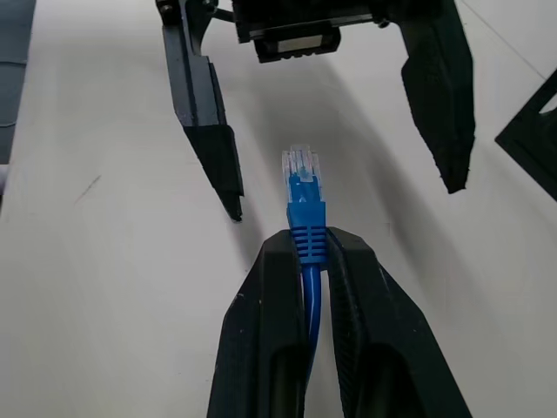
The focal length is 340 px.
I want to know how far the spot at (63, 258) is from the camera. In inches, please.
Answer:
From the viewpoint of this photo, the spot at (63, 258) is 6.3 inches away.
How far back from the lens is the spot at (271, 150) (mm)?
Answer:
Along the camera's viewing axis, the spot at (271, 150) is 208 millimeters out.
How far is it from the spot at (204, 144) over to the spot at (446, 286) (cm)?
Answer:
As the crow flies, the spot at (204, 144) to the spot at (446, 286) is 14.2 centimeters.
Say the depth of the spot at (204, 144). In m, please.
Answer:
From where the picture was taken, the spot at (204, 144) is about 0.104 meters away.
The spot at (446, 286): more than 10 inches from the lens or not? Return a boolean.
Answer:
false
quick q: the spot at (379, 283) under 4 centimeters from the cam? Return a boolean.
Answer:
false
